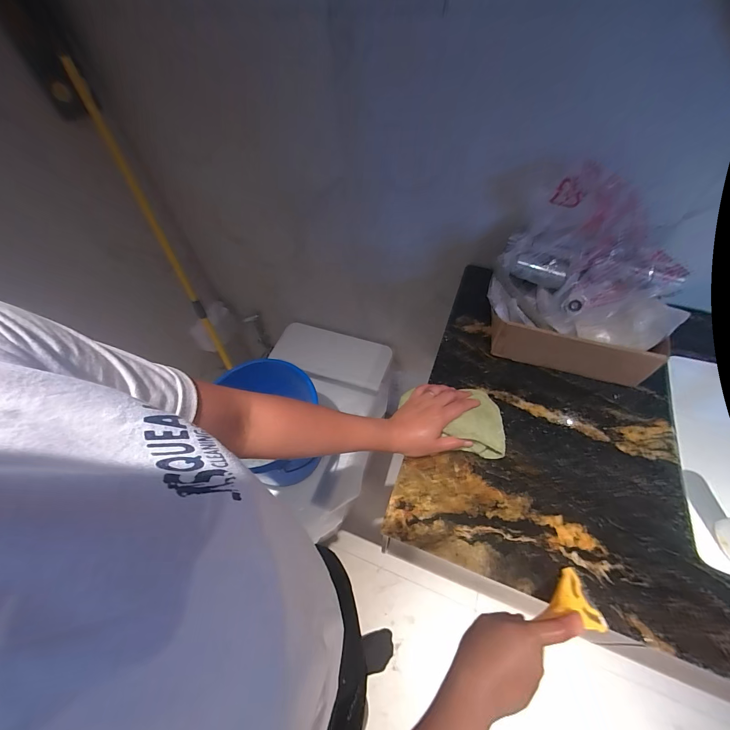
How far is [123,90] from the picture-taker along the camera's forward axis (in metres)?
0.682

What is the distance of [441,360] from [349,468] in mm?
429

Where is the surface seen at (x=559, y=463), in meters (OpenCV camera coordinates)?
(0.282, 0.142, 0.470)

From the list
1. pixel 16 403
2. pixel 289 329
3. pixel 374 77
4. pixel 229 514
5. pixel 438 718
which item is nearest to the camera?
pixel 16 403

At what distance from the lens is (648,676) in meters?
0.910

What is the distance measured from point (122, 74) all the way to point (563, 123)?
32.76 inches

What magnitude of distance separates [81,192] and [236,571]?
0.910m

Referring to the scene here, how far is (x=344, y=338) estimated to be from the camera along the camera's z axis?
1.070m

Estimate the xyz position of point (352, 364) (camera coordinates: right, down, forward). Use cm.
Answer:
(-3.8, -0.1, 101.8)

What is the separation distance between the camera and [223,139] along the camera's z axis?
2.349ft

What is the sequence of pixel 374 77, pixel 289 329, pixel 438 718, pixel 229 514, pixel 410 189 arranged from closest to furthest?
pixel 229 514
pixel 438 718
pixel 374 77
pixel 410 189
pixel 289 329

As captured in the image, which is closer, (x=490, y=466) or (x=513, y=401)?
(x=490, y=466)

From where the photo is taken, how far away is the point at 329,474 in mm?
833

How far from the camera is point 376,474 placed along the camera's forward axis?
124.9cm

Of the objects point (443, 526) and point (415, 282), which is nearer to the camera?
point (443, 526)

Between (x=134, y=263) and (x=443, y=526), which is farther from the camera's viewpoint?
(x=134, y=263)

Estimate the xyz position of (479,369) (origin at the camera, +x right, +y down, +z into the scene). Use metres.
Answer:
(0.200, 0.008, 0.567)

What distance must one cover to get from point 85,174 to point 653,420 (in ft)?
3.850

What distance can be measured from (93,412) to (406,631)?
3.831ft

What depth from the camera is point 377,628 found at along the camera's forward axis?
3.298 ft

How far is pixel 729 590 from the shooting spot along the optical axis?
37.8 cm

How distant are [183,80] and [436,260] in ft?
2.009

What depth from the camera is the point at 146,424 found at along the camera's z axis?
206 millimetres
